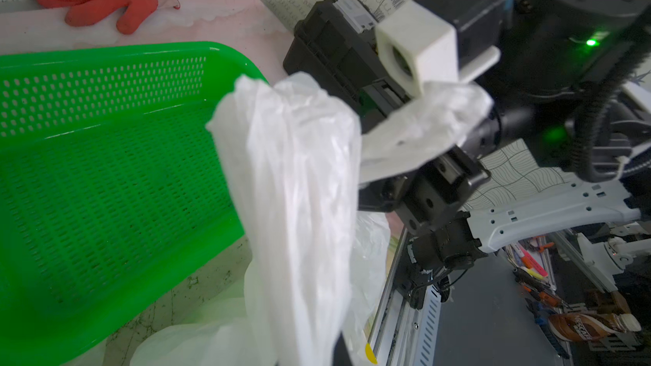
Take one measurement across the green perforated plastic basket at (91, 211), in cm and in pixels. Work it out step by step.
True size ≈ 28.8 cm
Edges: (105, 48), (105, 337)
Apparent size = 337 - 48 = 289 px
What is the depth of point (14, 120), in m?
0.284
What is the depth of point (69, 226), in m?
0.290
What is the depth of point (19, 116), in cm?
28.6
